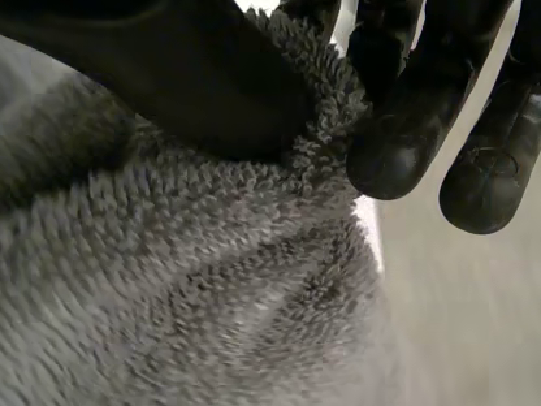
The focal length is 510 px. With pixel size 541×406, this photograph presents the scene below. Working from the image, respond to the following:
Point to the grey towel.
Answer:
[168, 358]

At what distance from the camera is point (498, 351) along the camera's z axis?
0.631 metres

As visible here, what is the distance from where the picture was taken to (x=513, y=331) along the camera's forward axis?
633mm

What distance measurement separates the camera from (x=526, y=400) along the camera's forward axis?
590 millimetres

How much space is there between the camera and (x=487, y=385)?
0.621m

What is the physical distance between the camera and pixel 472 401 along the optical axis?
62.1 cm

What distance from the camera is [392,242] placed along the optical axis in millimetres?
784

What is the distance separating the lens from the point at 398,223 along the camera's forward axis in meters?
0.792
